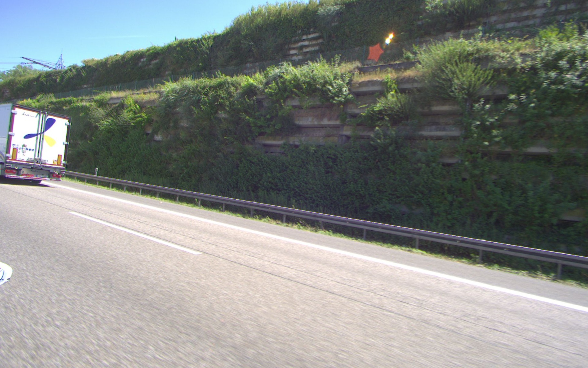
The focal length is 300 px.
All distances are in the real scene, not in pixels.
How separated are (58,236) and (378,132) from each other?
12812 millimetres

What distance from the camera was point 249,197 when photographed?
58.2 ft

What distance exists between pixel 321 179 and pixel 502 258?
8.53m

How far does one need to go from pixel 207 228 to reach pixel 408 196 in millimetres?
9244

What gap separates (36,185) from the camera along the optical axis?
17.2 m

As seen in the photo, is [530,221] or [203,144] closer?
[530,221]

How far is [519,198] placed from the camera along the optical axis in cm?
1170

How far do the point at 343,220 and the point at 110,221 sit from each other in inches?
321

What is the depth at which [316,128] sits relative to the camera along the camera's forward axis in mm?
18674

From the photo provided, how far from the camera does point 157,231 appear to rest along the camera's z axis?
8247 mm

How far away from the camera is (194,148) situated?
22.2 m

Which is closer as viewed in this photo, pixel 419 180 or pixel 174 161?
pixel 419 180

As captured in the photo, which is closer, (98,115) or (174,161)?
(174,161)

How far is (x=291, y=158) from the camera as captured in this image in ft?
58.3

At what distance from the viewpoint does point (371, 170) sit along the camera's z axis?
1516cm

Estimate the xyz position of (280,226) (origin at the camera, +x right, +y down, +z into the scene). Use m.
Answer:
(-0.64, 1.42, 13.22)

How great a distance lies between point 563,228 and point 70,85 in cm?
6311

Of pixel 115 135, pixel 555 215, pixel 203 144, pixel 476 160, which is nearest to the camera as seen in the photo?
pixel 555 215

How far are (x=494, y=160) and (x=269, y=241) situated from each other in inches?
408

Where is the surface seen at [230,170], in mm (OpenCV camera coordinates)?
(-4224, -1370, 19604)

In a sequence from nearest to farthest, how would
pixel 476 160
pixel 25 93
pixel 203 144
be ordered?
1. pixel 476 160
2. pixel 203 144
3. pixel 25 93

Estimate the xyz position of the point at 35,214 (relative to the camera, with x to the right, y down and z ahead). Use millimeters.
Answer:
(-7096, 587, 8270)

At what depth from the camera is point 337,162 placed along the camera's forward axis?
53.0 ft
